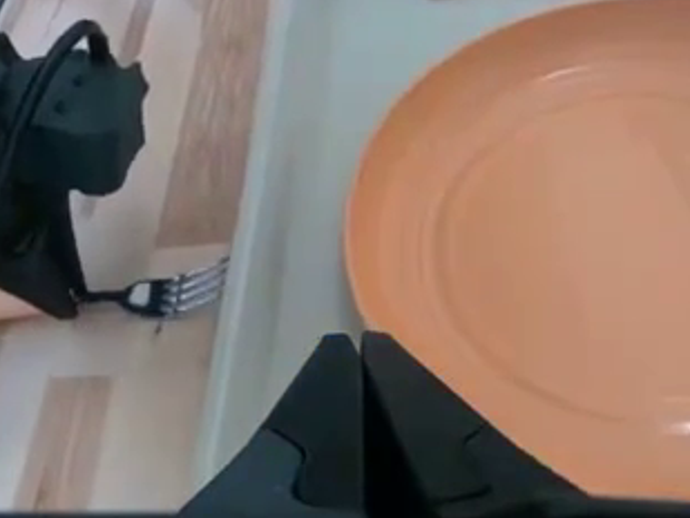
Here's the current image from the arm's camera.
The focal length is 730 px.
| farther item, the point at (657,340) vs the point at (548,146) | the point at (548,146) |
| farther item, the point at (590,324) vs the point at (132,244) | the point at (132,244) |
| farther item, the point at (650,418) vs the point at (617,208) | the point at (617,208) |
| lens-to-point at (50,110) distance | 29.2 cm |
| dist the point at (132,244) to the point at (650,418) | 26.8 cm |
